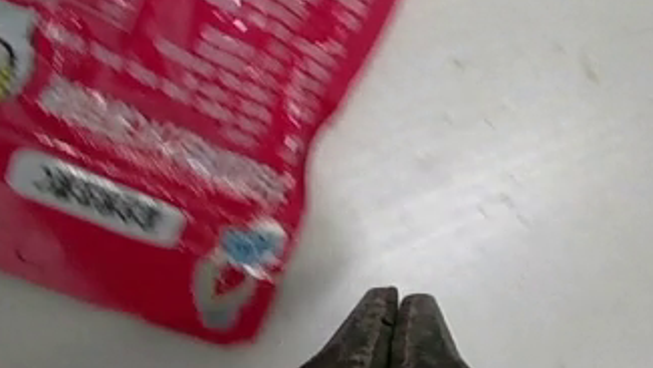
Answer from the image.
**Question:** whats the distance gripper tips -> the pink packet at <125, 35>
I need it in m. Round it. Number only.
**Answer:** 0.07

